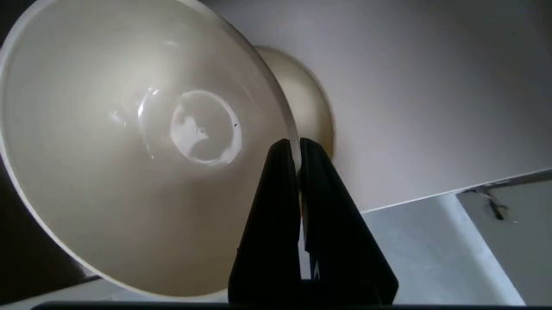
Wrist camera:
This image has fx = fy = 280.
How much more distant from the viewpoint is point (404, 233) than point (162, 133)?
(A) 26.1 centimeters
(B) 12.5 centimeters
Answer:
A
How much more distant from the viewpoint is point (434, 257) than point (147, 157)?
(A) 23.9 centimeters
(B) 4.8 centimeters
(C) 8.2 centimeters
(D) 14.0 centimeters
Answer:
A
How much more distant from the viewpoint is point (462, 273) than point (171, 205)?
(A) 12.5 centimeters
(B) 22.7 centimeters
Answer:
B
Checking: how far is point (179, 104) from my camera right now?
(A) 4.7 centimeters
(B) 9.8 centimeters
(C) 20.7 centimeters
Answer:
C
